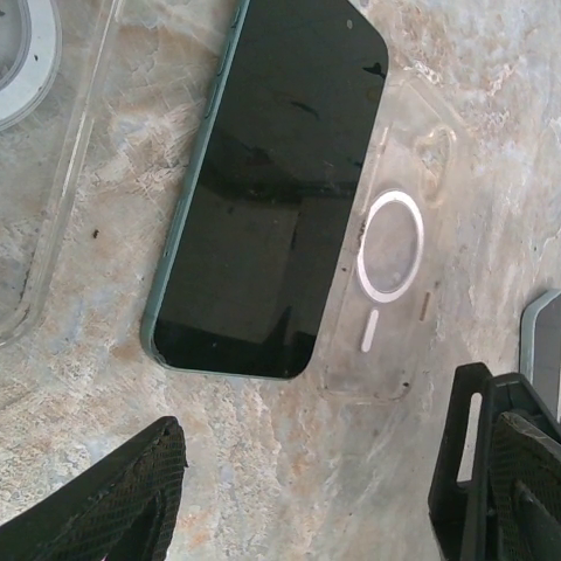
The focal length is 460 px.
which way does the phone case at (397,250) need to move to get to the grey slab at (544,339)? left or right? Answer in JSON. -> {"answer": "right"}
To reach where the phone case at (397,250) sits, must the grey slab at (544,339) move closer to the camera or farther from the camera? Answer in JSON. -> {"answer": "closer"}
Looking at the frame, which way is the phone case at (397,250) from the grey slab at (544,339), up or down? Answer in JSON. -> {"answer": "up"}
